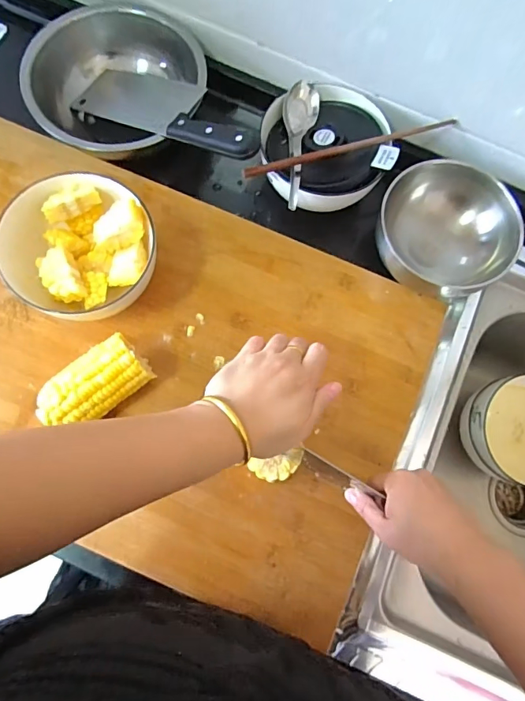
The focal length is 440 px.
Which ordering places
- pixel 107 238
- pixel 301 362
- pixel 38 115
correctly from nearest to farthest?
pixel 301 362 < pixel 107 238 < pixel 38 115

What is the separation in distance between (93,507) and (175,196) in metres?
0.39

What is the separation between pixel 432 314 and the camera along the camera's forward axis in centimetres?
49.9

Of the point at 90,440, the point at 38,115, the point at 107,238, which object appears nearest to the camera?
the point at 90,440

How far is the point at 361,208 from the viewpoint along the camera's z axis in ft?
1.95

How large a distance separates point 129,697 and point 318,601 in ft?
1.08

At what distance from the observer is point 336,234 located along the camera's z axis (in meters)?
0.61

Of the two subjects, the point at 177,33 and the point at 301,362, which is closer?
the point at 301,362

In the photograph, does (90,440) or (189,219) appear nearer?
(90,440)

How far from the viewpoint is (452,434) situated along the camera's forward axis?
27.05 inches

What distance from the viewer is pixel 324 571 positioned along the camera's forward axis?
429 millimetres

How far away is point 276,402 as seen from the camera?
336mm

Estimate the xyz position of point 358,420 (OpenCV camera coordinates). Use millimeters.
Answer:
(101, 74, 468)

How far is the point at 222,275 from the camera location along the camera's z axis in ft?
1.65

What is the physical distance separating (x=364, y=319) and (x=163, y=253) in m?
0.24

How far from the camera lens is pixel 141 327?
1.587ft

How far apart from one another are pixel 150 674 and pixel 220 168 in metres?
0.54

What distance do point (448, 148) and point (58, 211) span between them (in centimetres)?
44.4

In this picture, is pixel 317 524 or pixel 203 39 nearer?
pixel 317 524

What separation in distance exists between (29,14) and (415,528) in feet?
2.64

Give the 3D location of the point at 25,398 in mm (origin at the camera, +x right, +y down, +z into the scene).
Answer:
(-246, 49, 459)

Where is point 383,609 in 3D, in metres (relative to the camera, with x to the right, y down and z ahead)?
(0.120, 0.255, 0.438)

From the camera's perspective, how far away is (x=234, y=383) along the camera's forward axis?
0.34 m
